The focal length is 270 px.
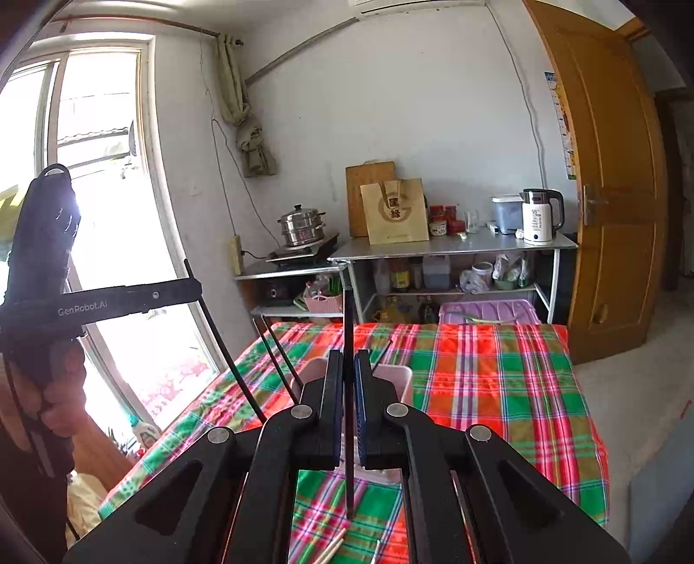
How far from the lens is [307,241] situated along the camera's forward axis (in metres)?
1.45

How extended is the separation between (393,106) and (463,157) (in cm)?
50.1

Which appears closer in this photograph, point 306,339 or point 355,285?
point 306,339

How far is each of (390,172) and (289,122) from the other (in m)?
0.77

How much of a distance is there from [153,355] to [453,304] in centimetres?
260.2

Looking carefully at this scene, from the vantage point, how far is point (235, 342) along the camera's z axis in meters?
1.55

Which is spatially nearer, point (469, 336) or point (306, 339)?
point (469, 336)

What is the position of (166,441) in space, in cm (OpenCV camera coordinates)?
(-36.4, 30.4, 38.8)

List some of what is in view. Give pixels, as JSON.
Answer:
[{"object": "window", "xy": [108, 217]}]

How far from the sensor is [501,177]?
1.22 m

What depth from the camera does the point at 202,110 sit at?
3.803ft

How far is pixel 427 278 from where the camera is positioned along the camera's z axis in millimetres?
1485

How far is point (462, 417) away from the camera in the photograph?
1.174 ft

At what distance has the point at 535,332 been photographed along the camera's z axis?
0.49 meters

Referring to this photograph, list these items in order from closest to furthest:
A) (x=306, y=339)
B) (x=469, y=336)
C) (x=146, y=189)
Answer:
1. (x=469, y=336)
2. (x=306, y=339)
3. (x=146, y=189)

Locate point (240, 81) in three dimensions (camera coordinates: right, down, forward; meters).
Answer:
(-0.687, -1.375, 1.241)

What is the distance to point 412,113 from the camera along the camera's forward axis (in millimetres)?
1247
